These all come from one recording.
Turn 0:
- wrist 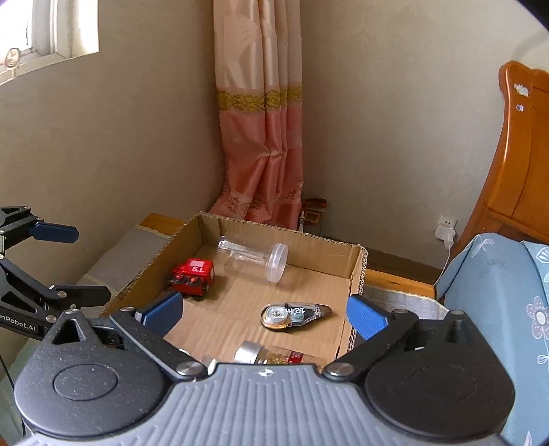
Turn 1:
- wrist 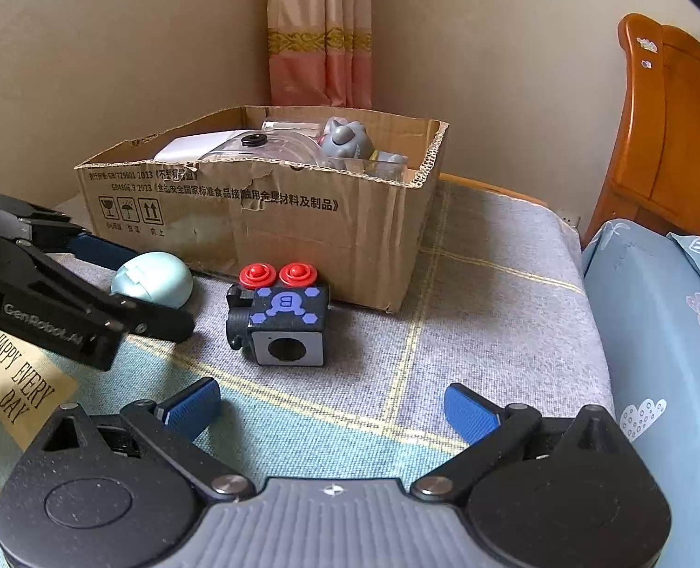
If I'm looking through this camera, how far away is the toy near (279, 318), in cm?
14.8 cm

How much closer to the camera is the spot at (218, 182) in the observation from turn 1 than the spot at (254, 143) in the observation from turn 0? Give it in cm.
50.6 cm

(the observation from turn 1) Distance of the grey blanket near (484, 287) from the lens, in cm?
22.0 cm

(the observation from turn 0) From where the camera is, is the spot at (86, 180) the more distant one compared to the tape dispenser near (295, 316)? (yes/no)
yes

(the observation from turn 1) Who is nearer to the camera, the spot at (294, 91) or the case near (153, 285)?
the case near (153, 285)

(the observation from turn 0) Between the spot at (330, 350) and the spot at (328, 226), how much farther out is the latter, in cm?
86.1 cm

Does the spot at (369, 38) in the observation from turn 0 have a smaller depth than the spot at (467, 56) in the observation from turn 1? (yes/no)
yes

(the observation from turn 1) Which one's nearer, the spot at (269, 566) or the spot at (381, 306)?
the spot at (269, 566)

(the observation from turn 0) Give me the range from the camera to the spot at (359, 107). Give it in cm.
77.4 cm

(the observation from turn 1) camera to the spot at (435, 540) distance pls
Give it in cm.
4.1 cm

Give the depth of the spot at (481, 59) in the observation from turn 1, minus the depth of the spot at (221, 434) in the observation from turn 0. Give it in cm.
73.1 cm

